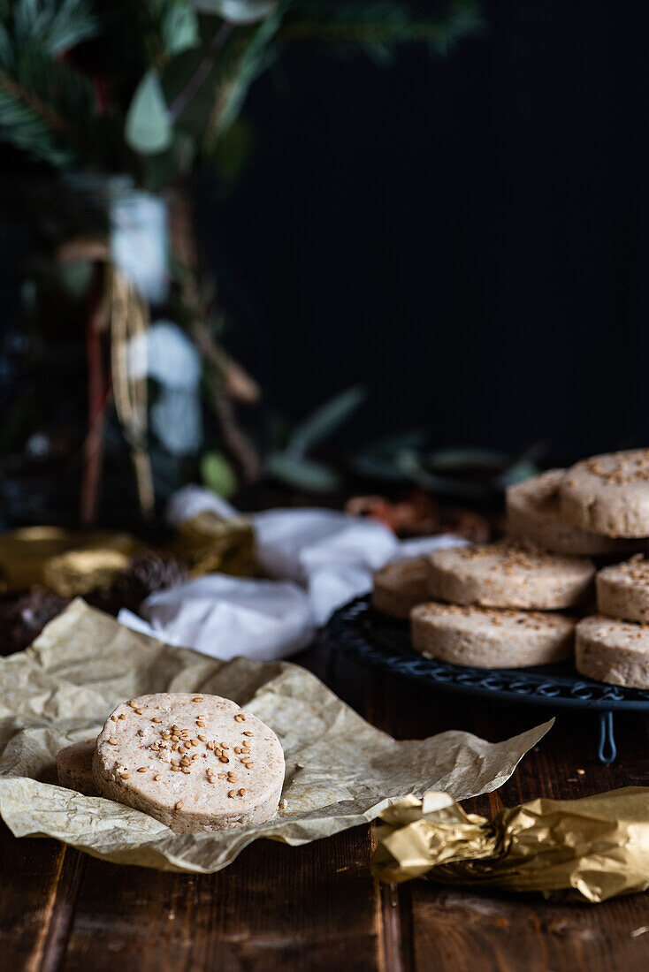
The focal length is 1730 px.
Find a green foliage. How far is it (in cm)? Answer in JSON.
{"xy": [148, 117], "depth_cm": 91.5}
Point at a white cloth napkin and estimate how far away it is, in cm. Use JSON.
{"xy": [293, 588], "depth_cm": 87.2}
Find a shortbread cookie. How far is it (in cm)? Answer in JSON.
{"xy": [190, 762], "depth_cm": 65.7}
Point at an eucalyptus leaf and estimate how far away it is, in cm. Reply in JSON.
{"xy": [439, 482], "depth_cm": 107.7}
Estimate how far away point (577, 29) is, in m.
1.257
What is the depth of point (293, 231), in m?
1.363
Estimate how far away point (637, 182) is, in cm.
129.3
